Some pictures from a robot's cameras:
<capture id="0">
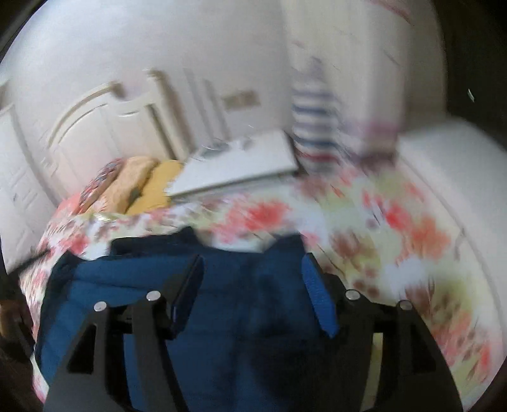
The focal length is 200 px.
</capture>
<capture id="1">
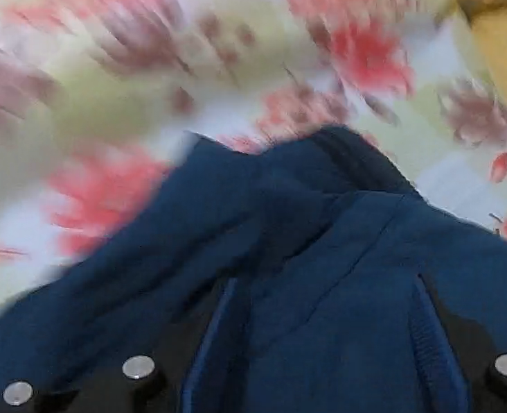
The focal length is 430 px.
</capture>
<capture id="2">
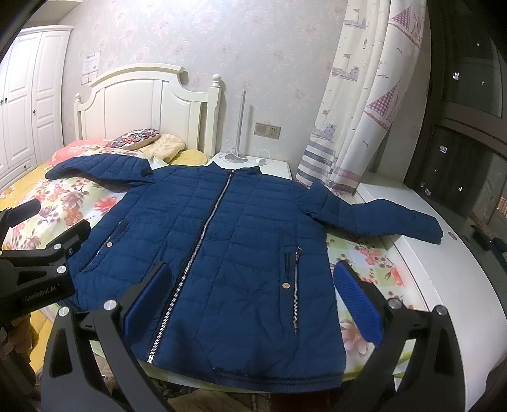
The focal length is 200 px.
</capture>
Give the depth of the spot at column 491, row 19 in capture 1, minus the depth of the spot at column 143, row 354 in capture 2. 52.0 centimeters
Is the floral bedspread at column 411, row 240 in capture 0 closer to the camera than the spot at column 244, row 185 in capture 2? yes
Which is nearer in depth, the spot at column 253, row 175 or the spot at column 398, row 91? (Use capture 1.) the spot at column 253, row 175
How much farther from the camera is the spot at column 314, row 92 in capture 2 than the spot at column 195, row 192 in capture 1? 93.5 centimeters
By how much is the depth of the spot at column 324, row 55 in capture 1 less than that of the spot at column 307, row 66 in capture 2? 71.0 centimeters
